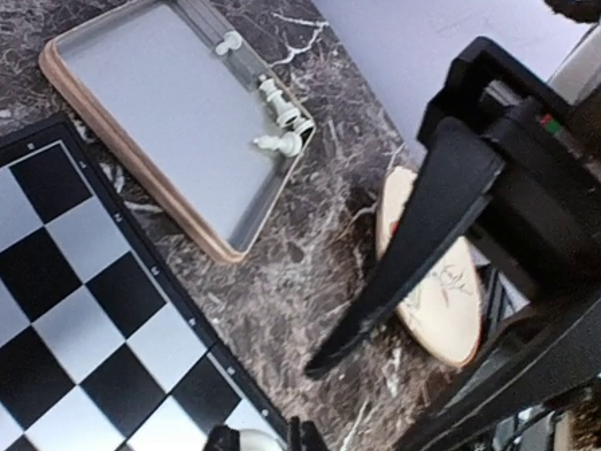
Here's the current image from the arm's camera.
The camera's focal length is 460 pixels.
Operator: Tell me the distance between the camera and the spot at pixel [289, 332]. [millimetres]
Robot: 294 mm
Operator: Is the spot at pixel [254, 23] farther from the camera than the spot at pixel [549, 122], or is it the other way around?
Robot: the spot at pixel [254, 23]
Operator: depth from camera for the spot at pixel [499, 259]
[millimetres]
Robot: 153 mm
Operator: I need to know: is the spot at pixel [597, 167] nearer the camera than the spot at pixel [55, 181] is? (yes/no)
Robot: yes
